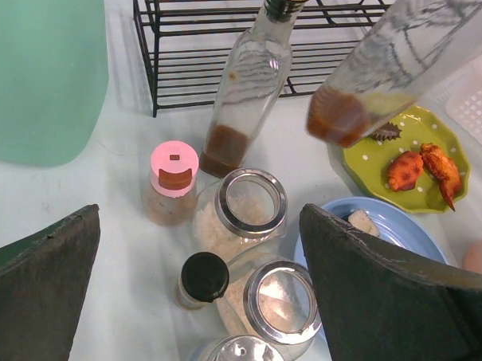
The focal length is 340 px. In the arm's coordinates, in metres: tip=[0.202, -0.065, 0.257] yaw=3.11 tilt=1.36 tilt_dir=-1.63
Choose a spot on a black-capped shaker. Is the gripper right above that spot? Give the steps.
Black-capped shaker: at (205, 277)
Going straight down, the gripper lands at: (176, 284)
Gap right in the picture: about 0.023 m
Gap up in the picture: about 0.002 m
Picture right, in the arm's axes = (cos(yaw), sin(yaw)) = (cos(3.11), sin(3.11)) = (-1.000, 0.032)
Picture up, in the arm's axes = (-sin(yaw), cos(yaw)) = (-0.032, -1.000)
Move = gap right * picture right + gap up * picture up = 0.023 * (-1.000, 0.032) + 0.002 * (-0.032, -1.000) = (-0.023, -0.001) m
New position = tip + move = (0.202, -0.065) + (-0.023, -0.001) = (0.179, -0.066) m
Distance to move = sqrt((-0.023)^2 + (-0.001)^2) = 0.023 m
Lined up (within 0.02 m)? 0.023 >= 0.02, so no
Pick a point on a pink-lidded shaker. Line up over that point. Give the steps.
Pink-lidded shaker: at (172, 182)
Going straight down, the gripper lands at: (176, 284)
Gap right in the picture: about -0.008 m
Gap up in the picture: about 0.089 m
Picture right, in the arm's axes = (cos(yaw), sin(yaw)) = (cos(3.11), sin(3.11)) = (-1.000, 0.032)
Picture up, in the arm's axes = (-sin(yaw), cos(yaw)) = (-0.032, -1.000)
Move = gap right * picture right + gap up * picture up = -0.008 * (-1.000, 0.032) + 0.089 * (-0.032, -1.000) = (0.005, -0.089) m
New position = tip + move = (0.202, -0.065) + (0.005, -0.089) = (0.207, -0.154) m
Distance to move = sqrt(0.005^2 + (-0.089)^2) = 0.089 m
Lined up already (within 0.02 m)? 0.089 >= 0.02, so no
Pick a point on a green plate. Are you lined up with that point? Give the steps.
Green plate: at (373, 158)
Going straight down, the gripper lands at: (176, 284)
Gap right in the picture: about 0.278 m
Gap up in the picture: about 0.191 m
Picture right, in the arm's axes = (cos(yaw), sin(yaw)) = (cos(3.11), sin(3.11)) = (-1.000, 0.032)
Picture up, in the arm's axes = (-sin(yaw), cos(yaw)) = (-0.032, -1.000)
Move = gap right * picture right + gap up * picture up = 0.278 * (-1.000, 0.032) + 0.191 * (-0.032, -1.000) = (-0.284, -0.182) m
New position = tip + move = (0.202, -0.065) + (-0.284, -0.182) = (-0.082, -0.247) m
Distance to move = sqrt((-0.284)^2 + (-0.182)^2) = 0.337 m
Lined up (within 0.02 m)? 0.337 >= 0.02, so no
